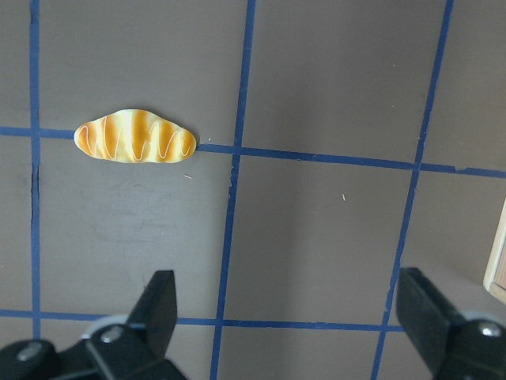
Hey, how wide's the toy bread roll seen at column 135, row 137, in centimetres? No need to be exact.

6 centimetres

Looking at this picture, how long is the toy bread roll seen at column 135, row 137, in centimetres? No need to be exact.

13 centimetres

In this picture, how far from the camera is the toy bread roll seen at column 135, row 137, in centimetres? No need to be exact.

41 centimetres

